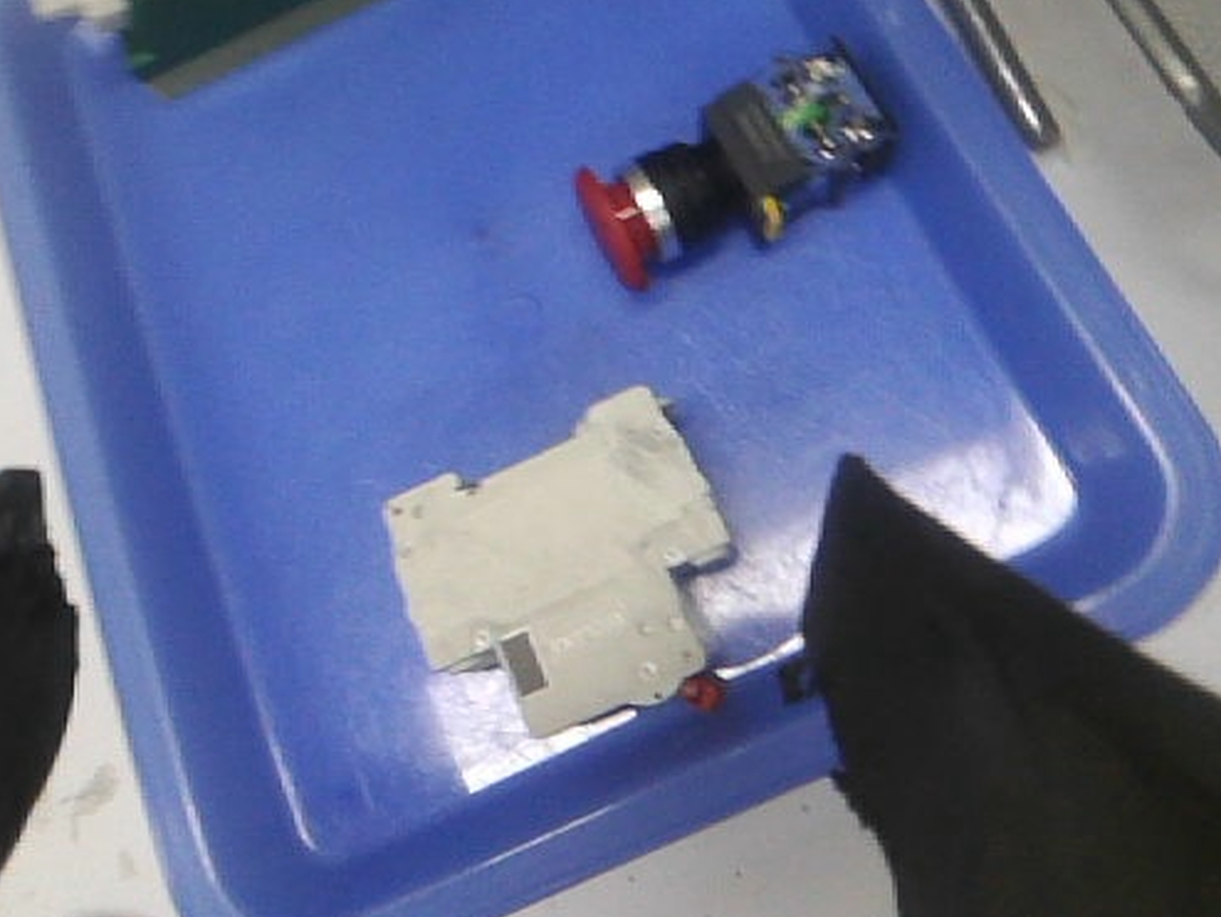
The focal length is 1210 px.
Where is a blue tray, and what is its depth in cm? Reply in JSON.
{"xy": [315, 280], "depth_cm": 36.6}
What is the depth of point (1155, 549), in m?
0.259
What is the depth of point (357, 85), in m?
0.384
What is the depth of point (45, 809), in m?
0.342
